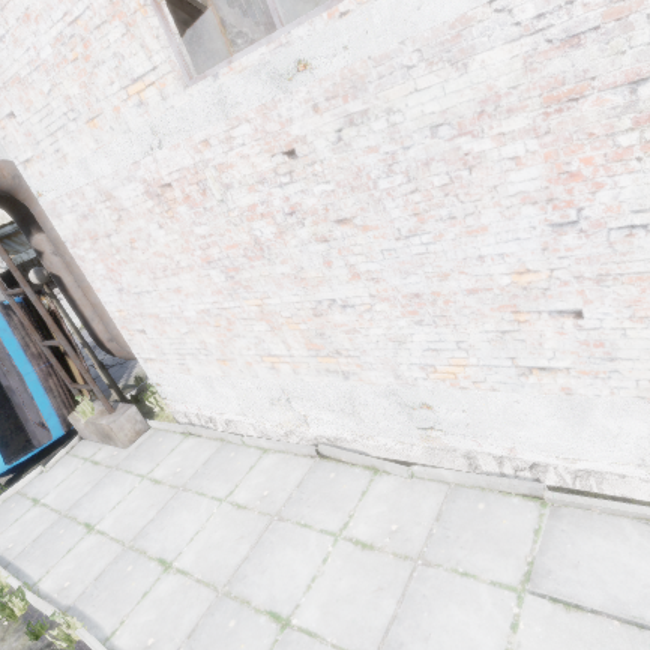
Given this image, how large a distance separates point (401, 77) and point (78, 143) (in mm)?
4490

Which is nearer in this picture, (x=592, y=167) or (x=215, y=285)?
(x=592, y=167)

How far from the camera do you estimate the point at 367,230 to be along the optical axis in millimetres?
4438

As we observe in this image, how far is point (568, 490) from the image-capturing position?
15.9 ft

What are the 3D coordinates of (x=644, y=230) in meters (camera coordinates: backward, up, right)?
(-3.22, 0.65, 2.19)

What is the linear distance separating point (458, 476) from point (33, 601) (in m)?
5.51

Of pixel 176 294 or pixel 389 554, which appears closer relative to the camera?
pixel 389 554

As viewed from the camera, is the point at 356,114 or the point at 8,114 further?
the point at 8,114

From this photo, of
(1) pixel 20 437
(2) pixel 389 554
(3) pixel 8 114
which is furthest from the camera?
(1) pixel 20 437

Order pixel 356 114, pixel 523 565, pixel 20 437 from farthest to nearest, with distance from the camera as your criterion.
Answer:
pixel 20 437, pixel 523 565, pixel 356 114

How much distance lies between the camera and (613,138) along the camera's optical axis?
302cm

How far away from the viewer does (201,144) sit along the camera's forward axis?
16.2 feet

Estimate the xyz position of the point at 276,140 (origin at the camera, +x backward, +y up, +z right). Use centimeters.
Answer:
(-442, 173, -45)

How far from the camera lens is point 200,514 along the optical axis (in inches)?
264

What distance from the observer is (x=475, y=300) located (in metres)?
4.24

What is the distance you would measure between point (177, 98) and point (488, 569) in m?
5.43

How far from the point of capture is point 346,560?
16.9ft

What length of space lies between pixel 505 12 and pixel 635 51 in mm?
811

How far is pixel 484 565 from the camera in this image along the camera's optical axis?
454cm

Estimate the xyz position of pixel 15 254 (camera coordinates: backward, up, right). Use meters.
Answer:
(-22.82, 3.38, -14.55)

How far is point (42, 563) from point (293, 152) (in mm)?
6790

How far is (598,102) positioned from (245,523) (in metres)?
5.74

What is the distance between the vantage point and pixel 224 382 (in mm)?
7392
